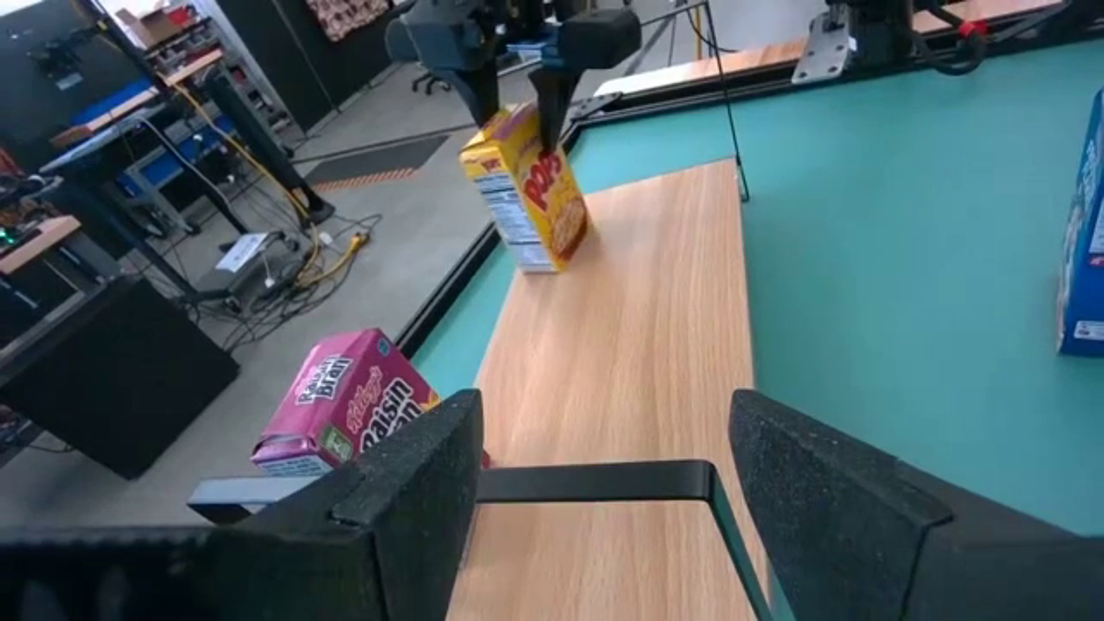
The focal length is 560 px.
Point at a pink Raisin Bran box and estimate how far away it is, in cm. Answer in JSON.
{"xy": [357, 394], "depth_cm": 25.7}
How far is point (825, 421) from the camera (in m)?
0.325
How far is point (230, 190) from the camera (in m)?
3.699
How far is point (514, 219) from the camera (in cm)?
44.8
